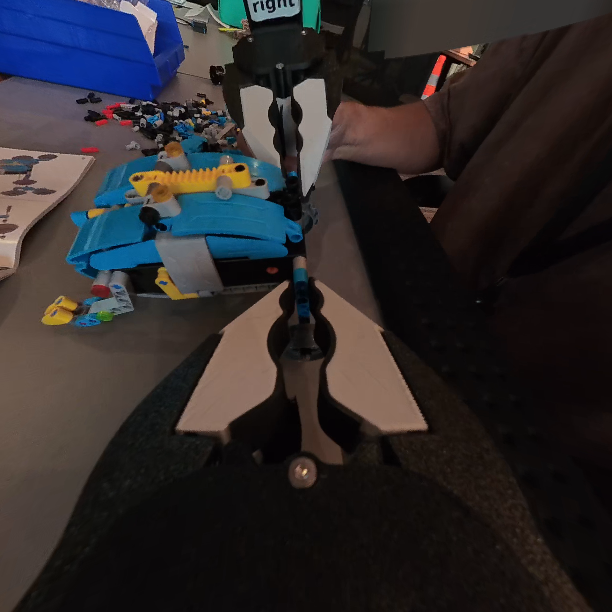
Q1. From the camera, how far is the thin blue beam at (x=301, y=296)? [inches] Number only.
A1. 5.2

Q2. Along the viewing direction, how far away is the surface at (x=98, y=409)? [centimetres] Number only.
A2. 15.1

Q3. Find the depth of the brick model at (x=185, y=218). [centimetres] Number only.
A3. 11.3

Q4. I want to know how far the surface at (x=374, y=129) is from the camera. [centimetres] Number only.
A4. 36.8

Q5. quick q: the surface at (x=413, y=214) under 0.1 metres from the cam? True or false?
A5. False

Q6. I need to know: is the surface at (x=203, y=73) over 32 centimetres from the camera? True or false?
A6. True

